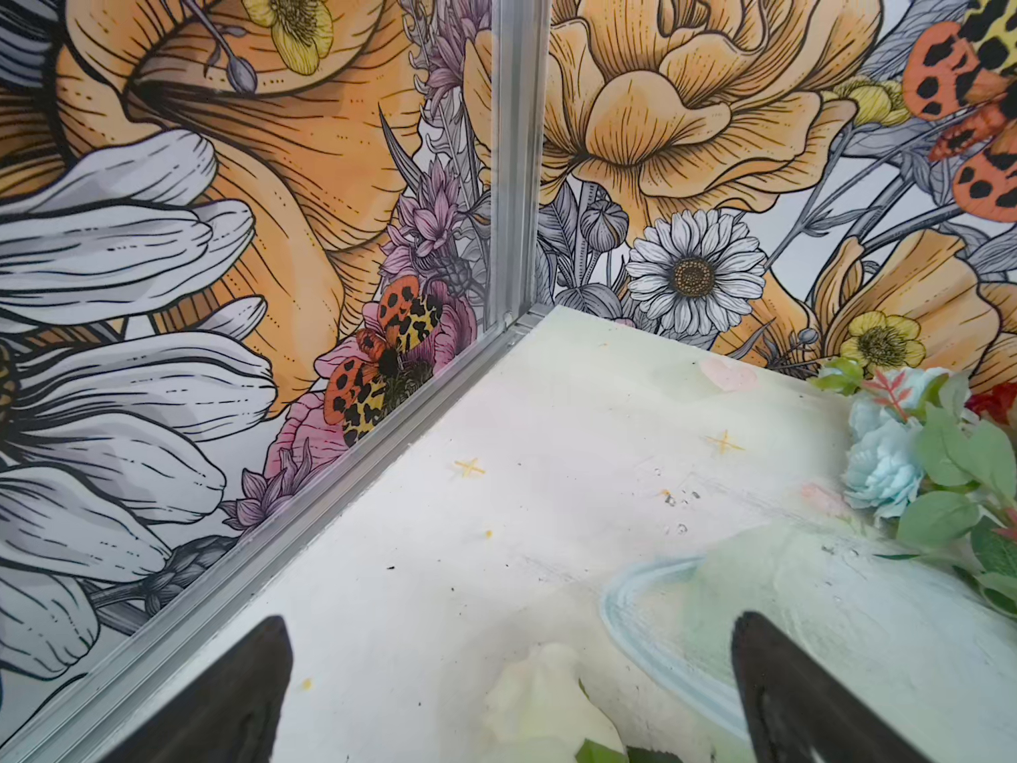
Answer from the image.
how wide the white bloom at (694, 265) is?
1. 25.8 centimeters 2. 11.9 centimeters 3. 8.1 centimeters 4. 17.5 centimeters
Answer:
2. 11.9 centimeters
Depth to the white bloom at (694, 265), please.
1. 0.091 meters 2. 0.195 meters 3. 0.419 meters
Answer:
3. 0.419 meters
